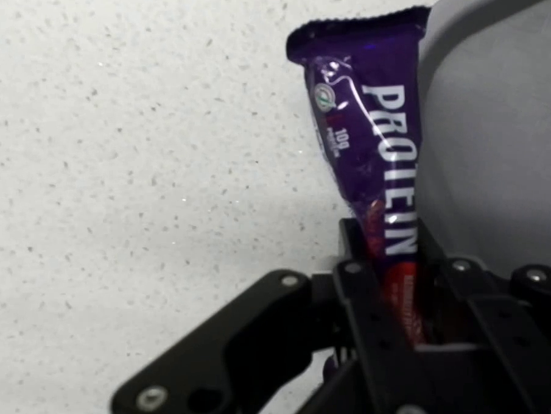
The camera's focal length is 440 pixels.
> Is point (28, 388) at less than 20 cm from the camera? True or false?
False.
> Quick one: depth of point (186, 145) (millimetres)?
229
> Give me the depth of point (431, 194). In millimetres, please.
202
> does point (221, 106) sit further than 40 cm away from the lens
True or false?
False.
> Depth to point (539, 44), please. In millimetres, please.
193
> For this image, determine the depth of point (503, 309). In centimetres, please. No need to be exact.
10
